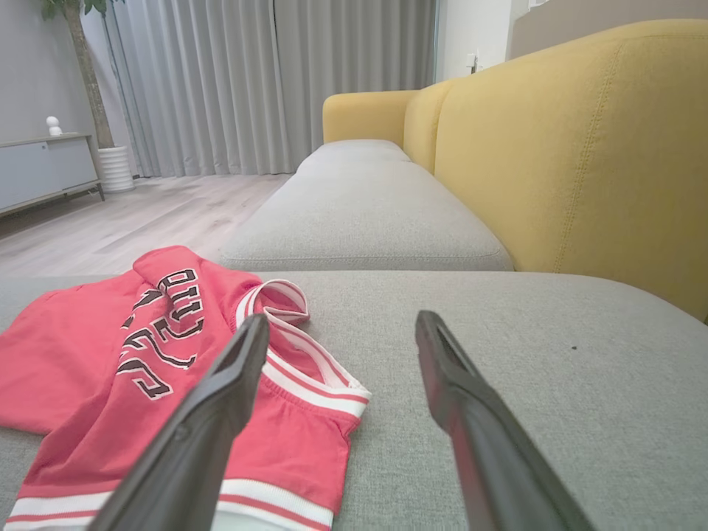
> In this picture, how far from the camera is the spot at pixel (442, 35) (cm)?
From where the picture was taken, the spot at pixel (442, 35) is about 304.8 centimeters away.
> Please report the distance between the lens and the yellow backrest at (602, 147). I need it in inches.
In this image, the depth of the yellow backrest at (602, 147) is roughly 21.7 inches.
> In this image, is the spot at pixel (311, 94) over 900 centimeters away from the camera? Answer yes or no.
no
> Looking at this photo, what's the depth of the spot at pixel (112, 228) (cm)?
The distance between the lens and the spot at pixel (112, 228) is 207.6 centimeters.
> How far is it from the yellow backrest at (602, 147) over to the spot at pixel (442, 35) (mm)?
A straight line from the yellow backrest at (602, 147) to the spot at pixel (442, 35) would be 3017 millimeters long.
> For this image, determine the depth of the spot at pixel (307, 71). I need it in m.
The camera sees the spot at pixel (307, 71) at a depth of 3.500 meters.
